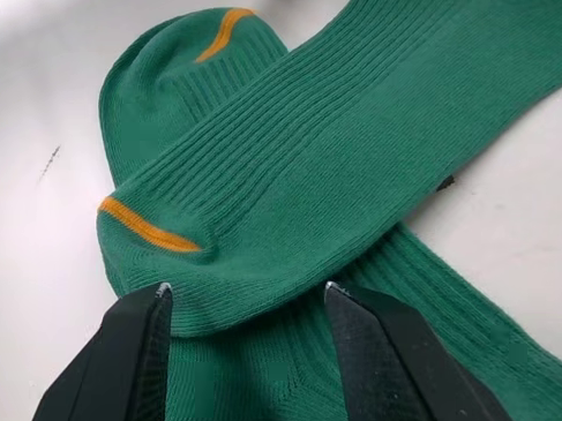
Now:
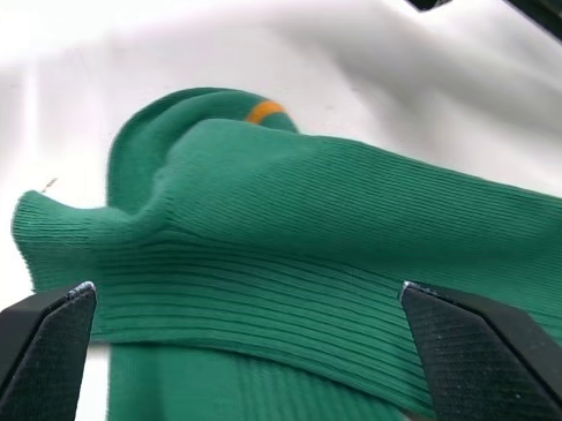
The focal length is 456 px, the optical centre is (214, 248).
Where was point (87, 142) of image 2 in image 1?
[79, 107]
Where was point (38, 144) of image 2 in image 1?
[37, 123]
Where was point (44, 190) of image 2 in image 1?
[51, 160]
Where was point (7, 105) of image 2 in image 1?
[3, 100]
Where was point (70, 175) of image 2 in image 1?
[70, 139]
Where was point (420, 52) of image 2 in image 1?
out of view
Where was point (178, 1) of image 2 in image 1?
out of view
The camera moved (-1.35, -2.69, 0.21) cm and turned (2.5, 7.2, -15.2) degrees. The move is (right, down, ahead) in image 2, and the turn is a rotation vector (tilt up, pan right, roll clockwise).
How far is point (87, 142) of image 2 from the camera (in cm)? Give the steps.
Match in image 1: (79, 107)
Lens distortion: small
Without the rotation = (79, 107) rotated by (-2.5, -7.2, 15.2) degrees = (58, 84)
Disparity in y = 84 - 142 = -58 px
Pixels from centre = 84 - 248 = -164 px
Depth = (focal length * move down - pixels from centre * move ahead) / disparity = (456 * (-2.69) - (-164) * 0.21) / (-58) = (-1226.64 - (-34.44)) / (-58) = -1192.2 / (-58) = 20.6 cm
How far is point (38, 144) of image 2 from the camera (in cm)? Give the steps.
Match in image 1: (37, 123)
Lens distortion: small
Without the rotation = (37, 123) rotated by (-2.5, -7.2, 15.2) degrees = (10, 87)
Disparity in y = 87 - 144 = -57 px
Pixels from centre = 87 - 248 = -161 px
Depth = (focal length * move down - pixels from centre * move ahead) / disparity = (456 * (-2.69) - (-161) * 0.21) / (-57) = (-1226.64 - (-33.81)) / (-57) = -1192.83 / (-57) = 20.9 cm
